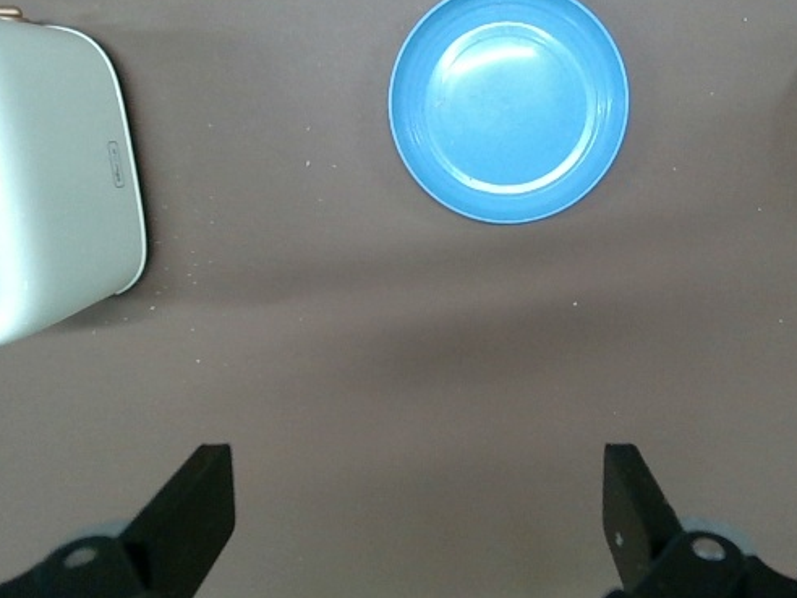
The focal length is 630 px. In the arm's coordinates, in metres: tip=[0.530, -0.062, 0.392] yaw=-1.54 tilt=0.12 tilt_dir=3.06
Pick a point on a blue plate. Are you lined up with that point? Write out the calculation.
Blue plate: pixel (511, 78)
Going straight down, the gripper lands at: (454, 201)
Gap right in the image ≈ 0.050 m
Gap up in the image ≈ 0.103 m
Image right, in the arm's axes = (cos(yaw), sin(yaw)) = (cos(-1.54), sin(-1.54)) = (0.031, -1.000)
Image up, in the arm's axes = (-sin(yaw), cos(yaw)) = (1.000, 0.031)
Move = gap right * image right + gap up * image up = 0.050 * (0.031, -1.000) + 0.103 * (1.000, 0.031) = (0.105, -0.047) m
Goal = tip + move = (0.530, -0.062) + (0.105, -0.047) = (0.635, -0.109) m
Distance to move = sqrt(0.105^2 + (-0.047)^2) = 0.115 m
Lined up (within 0.02 m)? 0.115 >= 0.02, so no
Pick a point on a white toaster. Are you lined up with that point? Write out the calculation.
White toaster: pixel (39, 200)
Going straight down, the gripper lands at: (454, 201)
Gap right in the image ≈ -0.272 m
Gap up in the image ≈ 0.028 m
Image right, in the arm's axes = (cos(yaw), sin(yaw)) = (cos(-1.54), sin(-1.54)) = (0.031, -1.000)
Image up, in the arm's axes = (-sin(yaw), cos(yaw)) = (1.000, 0.031)
Move = gap right * image right + gap up * image up = -0.272 * (0.031, -1.000) + 0.028 * (1.000, 0.031) = (0.020, 0.273) m
Goal = tip + move = (0.530, -0.062) + (0.020, 0.273) = (0.550, 0.211) m
Distance to move = sqrt(0.020^2 + 0.273^2) = 0.274 m
Lined up (within 0.02 m)? 0.274 >= 0.02, so no
